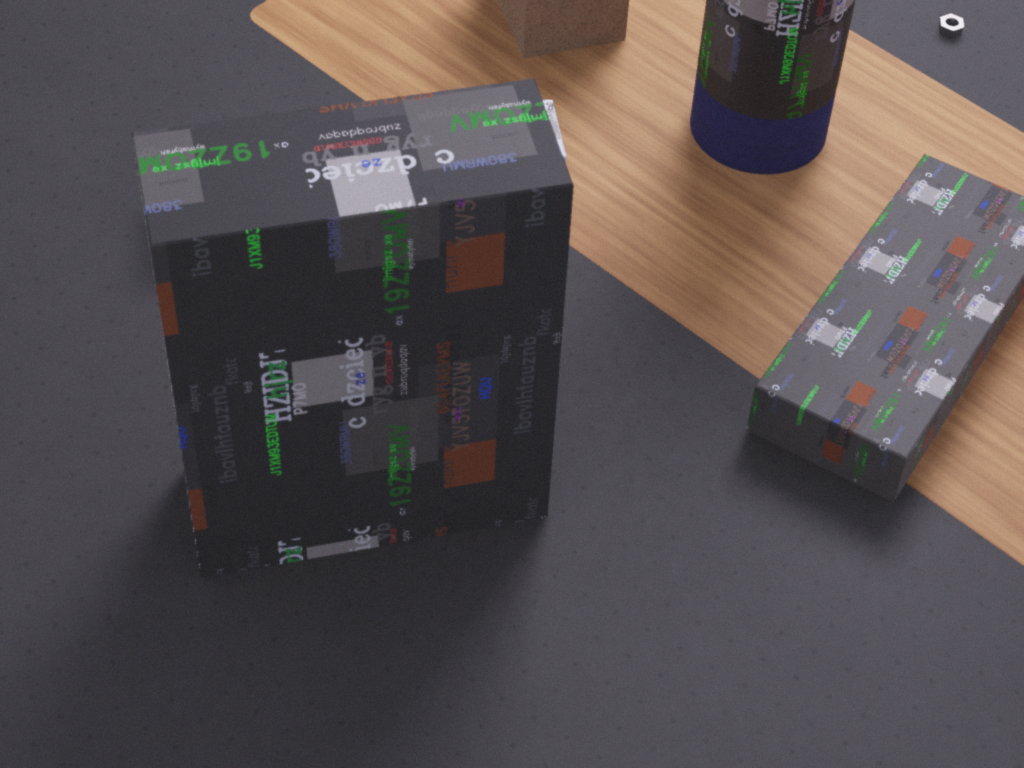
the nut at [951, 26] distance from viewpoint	45.5 in
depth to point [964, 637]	34.8 in
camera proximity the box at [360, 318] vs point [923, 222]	The box at [360, 318]
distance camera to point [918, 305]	38.0 in
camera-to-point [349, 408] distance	32.4 in
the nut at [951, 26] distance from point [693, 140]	7.4 in
